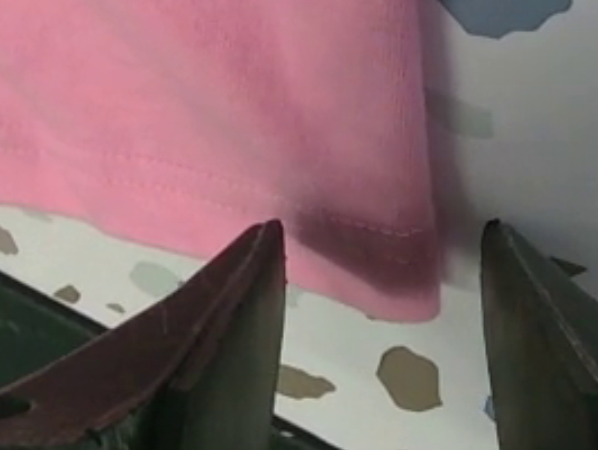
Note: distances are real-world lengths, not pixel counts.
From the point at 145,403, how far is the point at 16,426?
0.036 feet

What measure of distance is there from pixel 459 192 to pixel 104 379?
0.257ft

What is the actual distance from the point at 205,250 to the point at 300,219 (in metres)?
0.025

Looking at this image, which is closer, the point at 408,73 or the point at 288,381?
the point at 408,73

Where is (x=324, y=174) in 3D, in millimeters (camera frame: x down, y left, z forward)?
(-9, -4, 147)

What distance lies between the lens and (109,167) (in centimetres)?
17.1

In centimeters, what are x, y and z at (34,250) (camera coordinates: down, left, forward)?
(0.6, 6.3, 22.1)

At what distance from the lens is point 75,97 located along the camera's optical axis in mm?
164

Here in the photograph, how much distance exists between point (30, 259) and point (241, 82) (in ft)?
0.339

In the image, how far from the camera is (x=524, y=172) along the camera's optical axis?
0.451 ft

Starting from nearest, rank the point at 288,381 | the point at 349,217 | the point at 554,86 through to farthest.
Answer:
the point at 554,86, the point at 349,217, the point at 288,381

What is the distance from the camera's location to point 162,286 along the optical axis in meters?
0.204

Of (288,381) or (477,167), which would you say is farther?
(288,381)

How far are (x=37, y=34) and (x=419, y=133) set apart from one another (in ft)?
0.234

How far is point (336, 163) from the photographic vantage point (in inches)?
5.71

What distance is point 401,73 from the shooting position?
0.131 metres

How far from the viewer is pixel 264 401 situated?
12.6cm

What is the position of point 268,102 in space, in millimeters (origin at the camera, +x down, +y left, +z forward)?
(-20, 5, 143)

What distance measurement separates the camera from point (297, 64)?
13.7cm

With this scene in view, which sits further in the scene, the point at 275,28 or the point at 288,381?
the point at 288,381

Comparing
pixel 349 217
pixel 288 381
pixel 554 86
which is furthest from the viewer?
pixel 288 381

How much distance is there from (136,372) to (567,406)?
4.0cm

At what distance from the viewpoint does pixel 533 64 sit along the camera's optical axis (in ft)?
0.409
